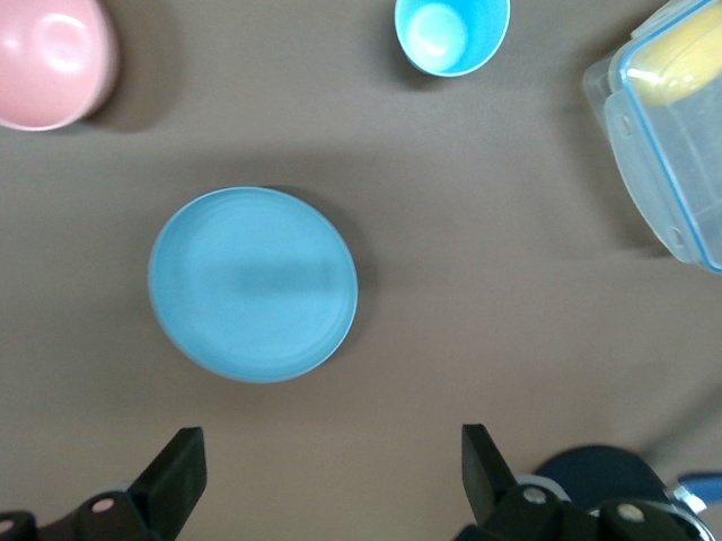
### Between the blue plate at pixel (253, 283) and the spot at pixel (100, 502), what's the distance?
Around 343 mm.

### What's the z-distance of the blue plate at pixel (253, 283) from the camera?
Around 439 mm.

### Depth check: is the spot at pixel (496, 32) in front of the spot at pixel (128, 21) from the camera's point of view? Return a boolean.
True

